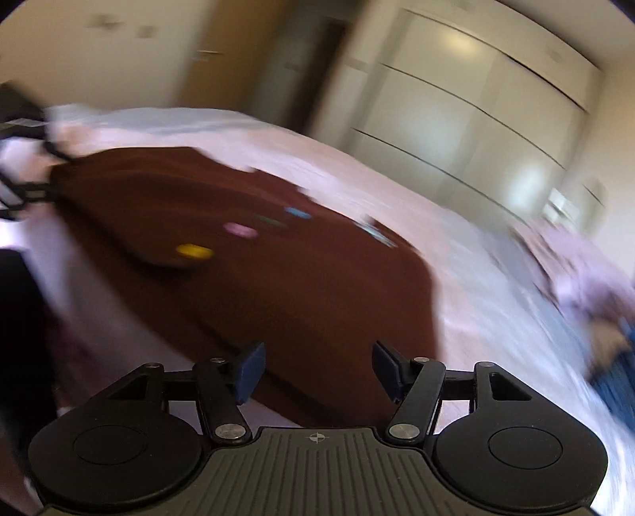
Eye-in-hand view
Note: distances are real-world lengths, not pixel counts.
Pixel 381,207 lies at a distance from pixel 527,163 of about 1.80 meters.
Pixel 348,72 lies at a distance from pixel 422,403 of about 2.59 meters.
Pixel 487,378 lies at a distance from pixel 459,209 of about 2.31 meters.
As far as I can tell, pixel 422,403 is 0.07 meters from the camera.
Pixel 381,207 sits 0.84 meters from the camera.
